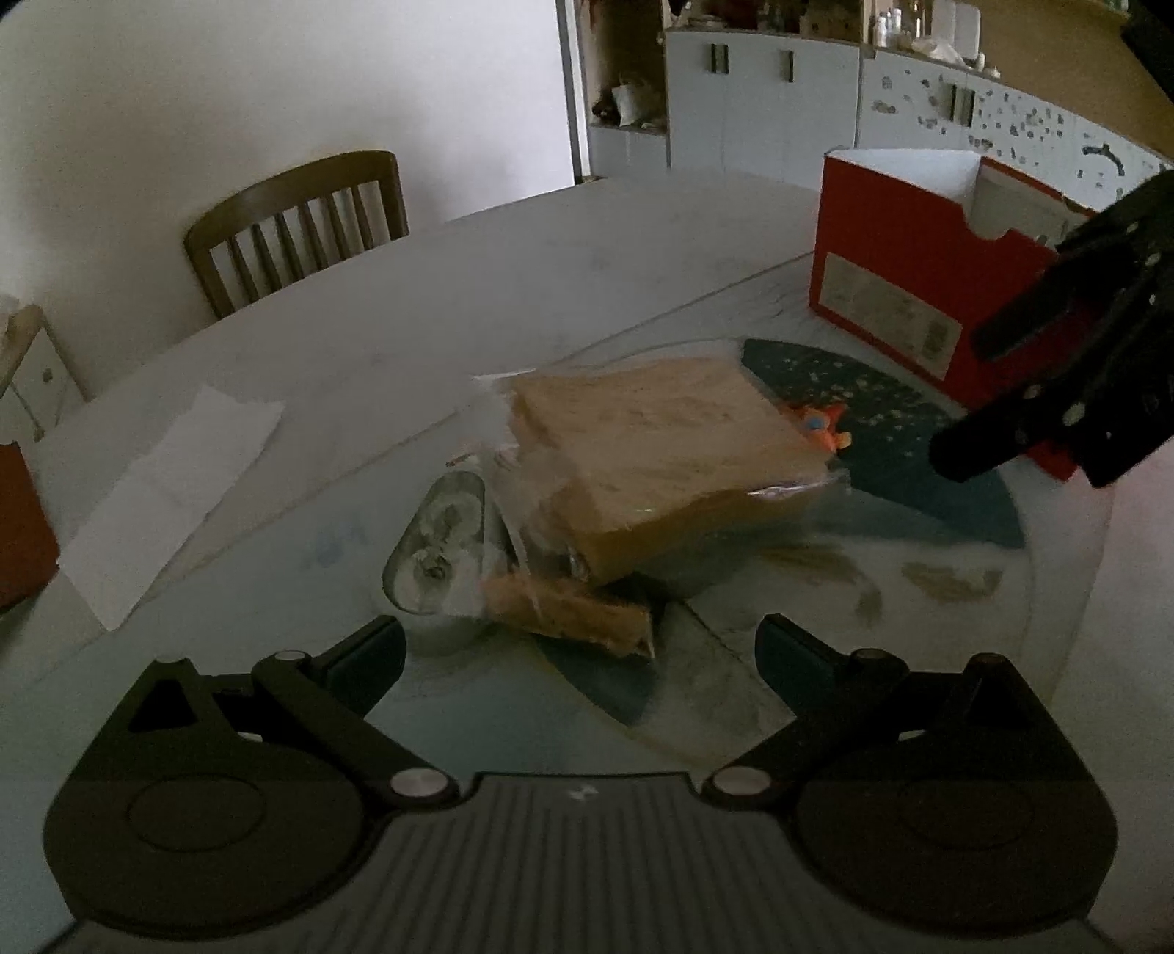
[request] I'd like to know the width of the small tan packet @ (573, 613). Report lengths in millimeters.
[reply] Approx. 20 millimeters.
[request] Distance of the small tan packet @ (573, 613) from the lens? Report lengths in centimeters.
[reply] Approx. 16.9 centimeters.
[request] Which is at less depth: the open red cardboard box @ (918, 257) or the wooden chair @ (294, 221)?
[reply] The open red cardboard box.
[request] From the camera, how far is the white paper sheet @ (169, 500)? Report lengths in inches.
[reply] Approx. 9.8 inches.
